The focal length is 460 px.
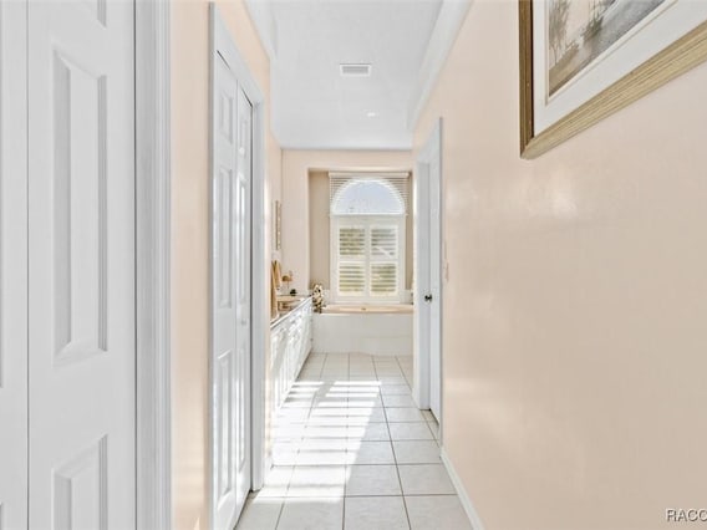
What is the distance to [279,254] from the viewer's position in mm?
6421

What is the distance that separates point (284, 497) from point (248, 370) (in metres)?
0.70

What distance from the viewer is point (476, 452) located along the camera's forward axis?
2.14 m

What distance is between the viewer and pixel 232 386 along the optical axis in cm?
206

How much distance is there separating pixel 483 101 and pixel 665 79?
1305mm

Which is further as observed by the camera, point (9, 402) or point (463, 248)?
point (463, 248)

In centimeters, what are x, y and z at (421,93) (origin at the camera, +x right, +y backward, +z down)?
(55, -374, -140)

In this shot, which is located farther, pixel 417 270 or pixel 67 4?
pixel 417 270

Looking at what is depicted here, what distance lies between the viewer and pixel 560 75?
1.18m

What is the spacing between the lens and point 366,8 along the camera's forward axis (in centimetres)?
284

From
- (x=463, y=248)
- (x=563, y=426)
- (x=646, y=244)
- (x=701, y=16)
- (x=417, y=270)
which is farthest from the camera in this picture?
(x=417, y=270)

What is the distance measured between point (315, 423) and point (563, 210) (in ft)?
9.44

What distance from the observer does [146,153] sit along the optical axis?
4.01 feet

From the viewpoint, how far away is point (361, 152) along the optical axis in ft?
21.6

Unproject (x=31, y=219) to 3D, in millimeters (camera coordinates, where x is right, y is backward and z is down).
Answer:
(-585, -843, -83)

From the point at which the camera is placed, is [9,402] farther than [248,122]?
No

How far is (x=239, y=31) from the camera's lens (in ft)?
6.85

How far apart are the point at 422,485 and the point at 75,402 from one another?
6.87ft

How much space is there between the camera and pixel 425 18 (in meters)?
2.96

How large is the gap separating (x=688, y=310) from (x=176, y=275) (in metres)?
1.21

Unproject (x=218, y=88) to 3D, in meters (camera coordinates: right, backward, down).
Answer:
(-0.54, -1.85, -0.71)

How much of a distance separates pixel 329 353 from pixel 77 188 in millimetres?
5506

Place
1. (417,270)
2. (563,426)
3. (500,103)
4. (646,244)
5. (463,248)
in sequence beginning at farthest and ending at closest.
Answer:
(417,270), (463,248), (500,103), (563,426), (646,244)
